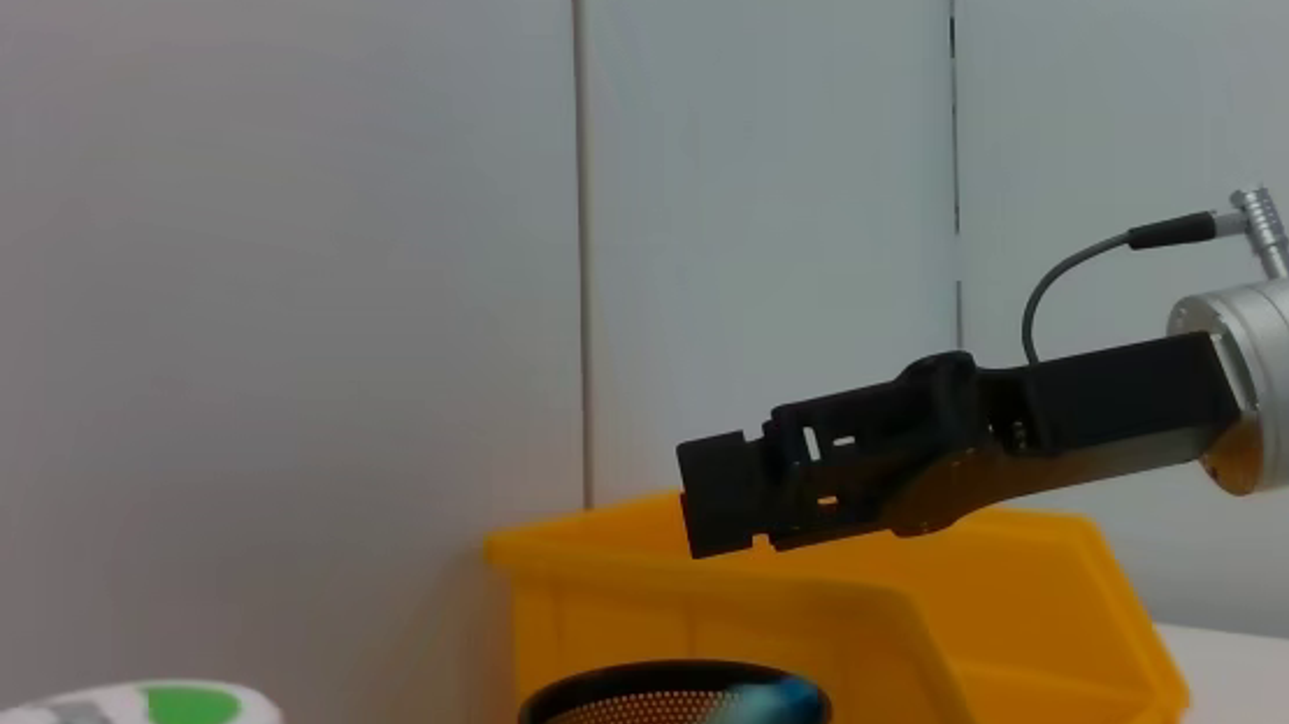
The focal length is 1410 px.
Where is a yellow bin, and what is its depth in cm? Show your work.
Position in the image: (978, 643)
Opposite edges: (515, 626), (1167, 657)
Apparent span = sqrt((1167 - 515)**2 + (657 - 626)**2) = 653 px
Actual span ~ 23.8 cm
Distance from the camera = focal length * actual span / apparent span = 1410 * 23.8 / 653 = 51.4 cm
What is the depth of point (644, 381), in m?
0.639
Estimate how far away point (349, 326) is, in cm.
49.6
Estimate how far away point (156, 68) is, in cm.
43.6
